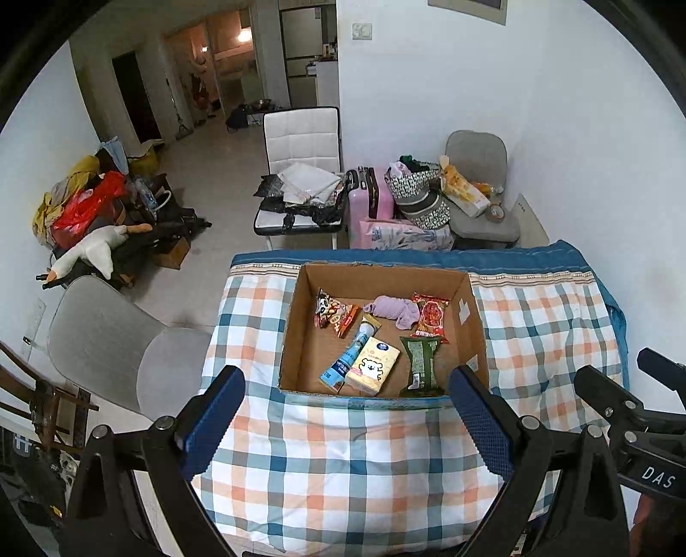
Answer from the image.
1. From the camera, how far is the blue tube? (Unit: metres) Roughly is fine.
About 0.47 metres.
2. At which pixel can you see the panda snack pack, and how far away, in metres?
(332, 312), 0.50 metres
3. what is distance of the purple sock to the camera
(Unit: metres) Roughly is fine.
About 0.52 metres.
